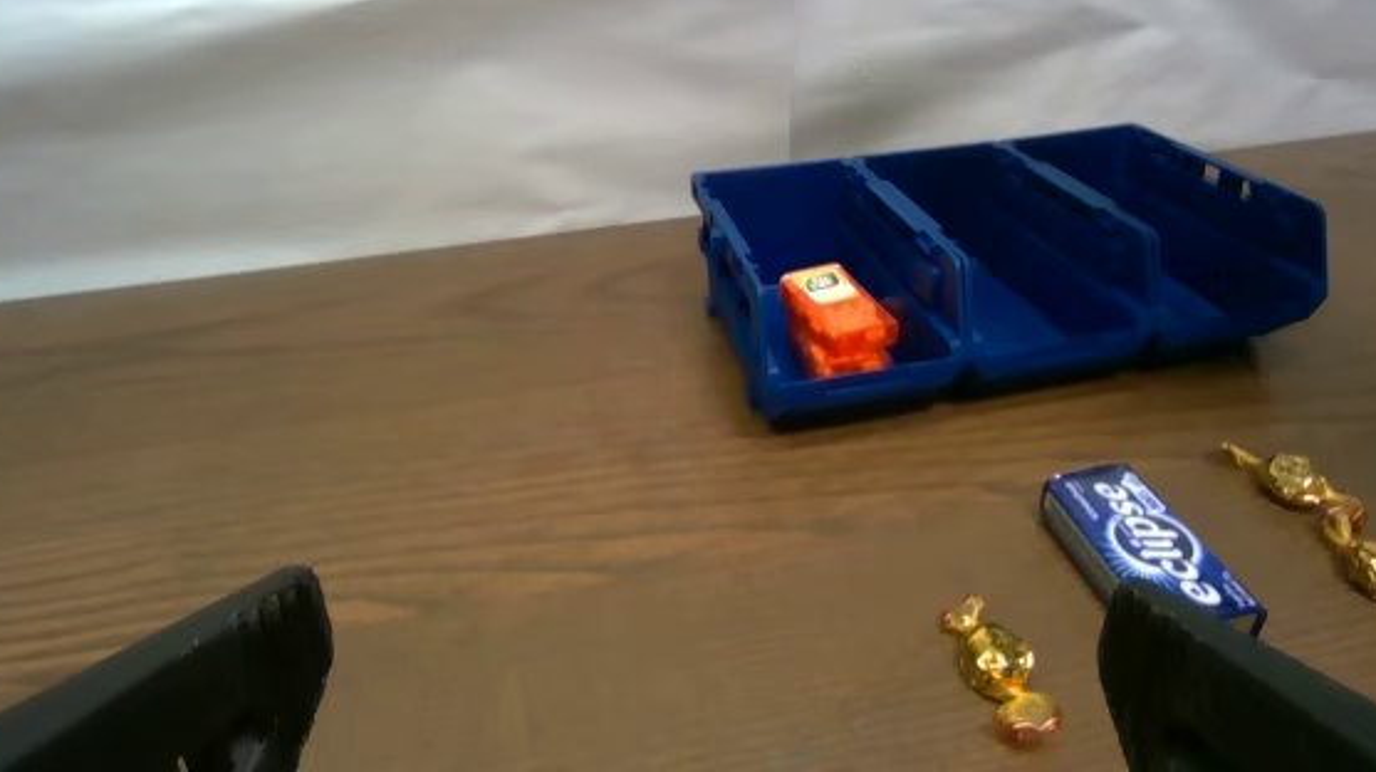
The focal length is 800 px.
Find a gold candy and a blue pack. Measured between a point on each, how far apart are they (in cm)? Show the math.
Gold candy: at (993, 649), depth: about 27.3 cm
Blue pack: at (1124, 538), depth: about 29.6 cm
Gap across the image: about 6.6 cm
Depth gap = 29.6 - 27.3 = 2.3 cm
Straight-line distance = sqrt(gap across the image^2 + depth gap^2) = sqrt(6.6^2 + 2.3^2) = 7.0 cm
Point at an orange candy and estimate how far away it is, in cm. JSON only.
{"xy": [845, 325], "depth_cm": 39.7}
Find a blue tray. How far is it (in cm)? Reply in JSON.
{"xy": [1070, 253], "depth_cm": 44.0}
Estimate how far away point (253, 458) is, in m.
0.398
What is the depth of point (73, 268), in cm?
56.9
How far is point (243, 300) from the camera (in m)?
0.546
